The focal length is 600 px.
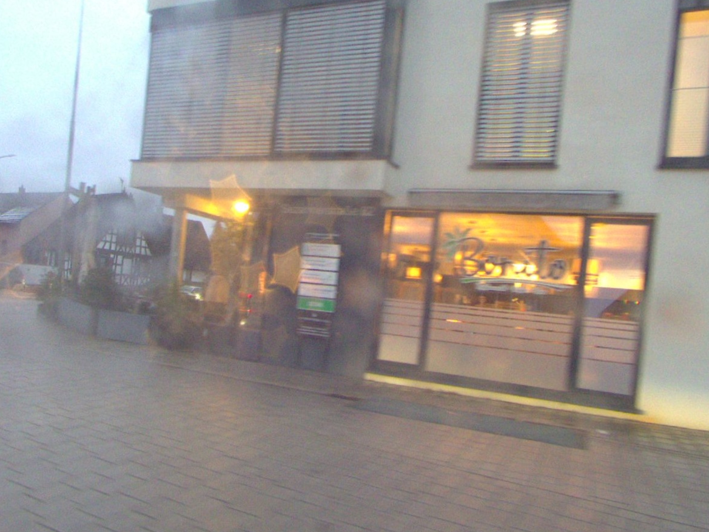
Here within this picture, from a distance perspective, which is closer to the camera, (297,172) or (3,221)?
(297,172)

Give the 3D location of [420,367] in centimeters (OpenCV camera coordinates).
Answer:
(105, 157, 970)

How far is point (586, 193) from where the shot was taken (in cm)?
870

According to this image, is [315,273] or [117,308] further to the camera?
[117,308]

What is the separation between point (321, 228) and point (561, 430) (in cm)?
496

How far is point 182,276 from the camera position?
36.3 feet

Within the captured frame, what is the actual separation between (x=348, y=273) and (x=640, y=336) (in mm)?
4381

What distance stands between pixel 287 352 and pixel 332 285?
141 centimetres

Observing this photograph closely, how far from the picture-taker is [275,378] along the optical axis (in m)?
9.46

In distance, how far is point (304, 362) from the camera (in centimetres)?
1022

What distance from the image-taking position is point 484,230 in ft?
38.7

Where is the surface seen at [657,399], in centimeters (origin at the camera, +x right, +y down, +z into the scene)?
(405, 174, 838)

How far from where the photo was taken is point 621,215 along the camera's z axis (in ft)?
29.2

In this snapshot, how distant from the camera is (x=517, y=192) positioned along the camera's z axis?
9031mm

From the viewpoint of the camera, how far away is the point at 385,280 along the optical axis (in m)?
10.2

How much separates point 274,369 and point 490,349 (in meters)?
3.58

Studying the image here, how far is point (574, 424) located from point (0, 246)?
61764mm

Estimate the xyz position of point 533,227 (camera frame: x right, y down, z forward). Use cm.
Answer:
(312, -63, 1095)

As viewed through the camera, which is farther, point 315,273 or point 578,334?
point 315,273

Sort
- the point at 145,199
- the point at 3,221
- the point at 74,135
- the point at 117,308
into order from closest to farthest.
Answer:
the point at 145,199 < the point at 117,308 < the point at 74,135 < the point at 3,221

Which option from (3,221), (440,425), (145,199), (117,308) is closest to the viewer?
(440,425)

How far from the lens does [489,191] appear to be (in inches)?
361

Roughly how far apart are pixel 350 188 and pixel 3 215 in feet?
196
